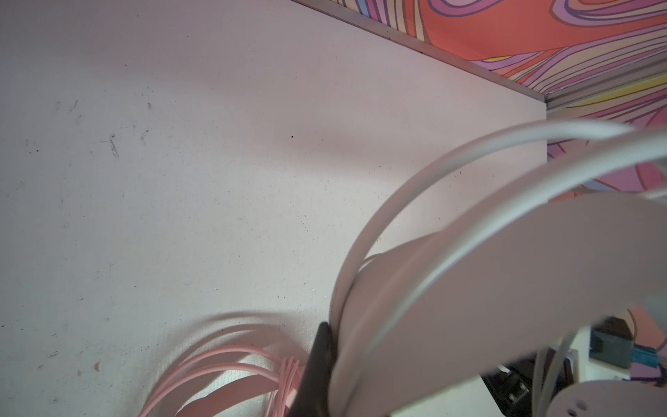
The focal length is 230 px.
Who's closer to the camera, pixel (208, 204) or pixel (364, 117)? pixel (208, 204)
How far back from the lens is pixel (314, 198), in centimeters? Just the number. 31.7
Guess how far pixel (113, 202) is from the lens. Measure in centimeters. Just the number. 23.1
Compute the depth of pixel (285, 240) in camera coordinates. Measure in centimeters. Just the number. 29.9
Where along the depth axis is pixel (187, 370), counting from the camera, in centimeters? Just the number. 25.2
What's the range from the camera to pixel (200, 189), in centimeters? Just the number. 26.2
